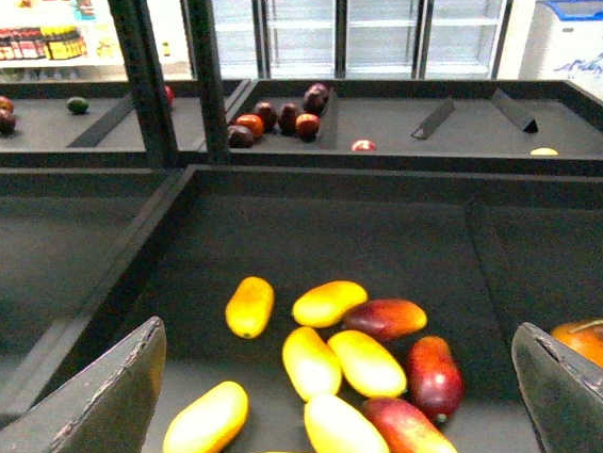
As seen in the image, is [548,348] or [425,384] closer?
[548,348]

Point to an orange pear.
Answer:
(587,343)

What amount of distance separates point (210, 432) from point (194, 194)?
0.604 m

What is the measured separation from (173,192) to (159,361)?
0.840m

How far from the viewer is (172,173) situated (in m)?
0.973

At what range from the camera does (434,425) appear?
0.486 m

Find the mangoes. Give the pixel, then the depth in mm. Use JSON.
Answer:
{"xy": [330, 363], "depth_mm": 527}

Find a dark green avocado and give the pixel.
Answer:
(76, 104)

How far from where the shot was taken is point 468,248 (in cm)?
80.3

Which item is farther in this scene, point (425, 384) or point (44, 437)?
point (425, 384)

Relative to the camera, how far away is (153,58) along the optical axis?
87.6 centimetres

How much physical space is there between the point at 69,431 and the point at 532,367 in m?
0.091

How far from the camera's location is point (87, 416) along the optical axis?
6.8 cm

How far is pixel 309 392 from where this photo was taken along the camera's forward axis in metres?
0.500

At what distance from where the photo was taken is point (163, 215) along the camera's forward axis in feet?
2.679

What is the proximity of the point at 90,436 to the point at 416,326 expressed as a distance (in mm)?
571

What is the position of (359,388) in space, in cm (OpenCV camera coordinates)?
(7.1, 19.7, 50.8)

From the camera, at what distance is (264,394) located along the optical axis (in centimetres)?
53.6

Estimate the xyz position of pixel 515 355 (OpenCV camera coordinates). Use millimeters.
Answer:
(51, 31, 100)

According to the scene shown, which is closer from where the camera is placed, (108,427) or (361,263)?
(108,427)
